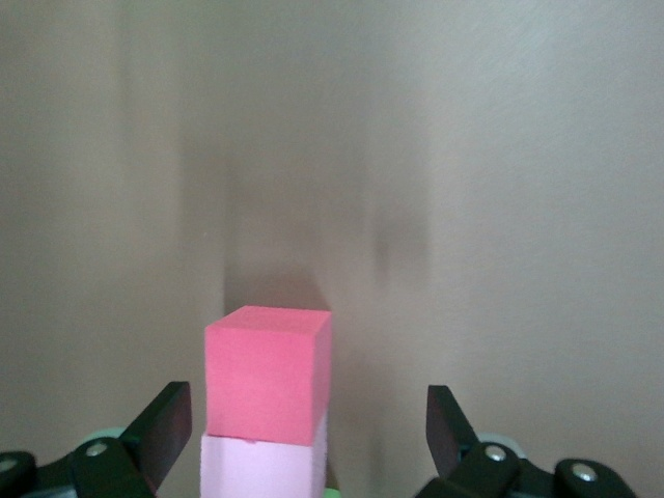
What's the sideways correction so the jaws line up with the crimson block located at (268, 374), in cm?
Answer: Left: 2.4 cm
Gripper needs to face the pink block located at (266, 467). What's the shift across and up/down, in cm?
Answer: Left: 2.7 cm, down: 5.6 cm
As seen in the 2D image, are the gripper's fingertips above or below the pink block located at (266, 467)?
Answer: Above
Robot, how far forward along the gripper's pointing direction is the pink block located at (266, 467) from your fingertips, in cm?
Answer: 4.4 cm
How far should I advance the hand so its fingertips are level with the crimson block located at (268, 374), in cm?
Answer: 4.2 cm
